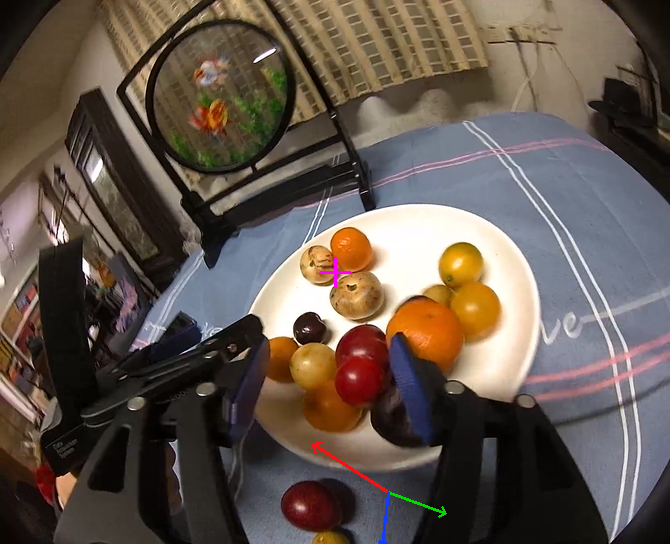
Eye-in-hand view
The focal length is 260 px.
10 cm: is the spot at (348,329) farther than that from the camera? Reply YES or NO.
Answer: YES
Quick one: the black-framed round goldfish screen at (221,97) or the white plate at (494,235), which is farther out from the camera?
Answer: the black-framed round goldfish screen
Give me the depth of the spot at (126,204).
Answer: 116.9 cm
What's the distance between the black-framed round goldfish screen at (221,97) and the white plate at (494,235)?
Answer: 43.7 cm
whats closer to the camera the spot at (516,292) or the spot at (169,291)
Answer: the spot at (516,292)
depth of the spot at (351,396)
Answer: 13.3 cm
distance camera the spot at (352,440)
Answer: 14.5 cm
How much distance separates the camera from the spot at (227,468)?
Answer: 16.9 cm
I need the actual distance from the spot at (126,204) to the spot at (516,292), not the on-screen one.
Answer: 177.9 cm
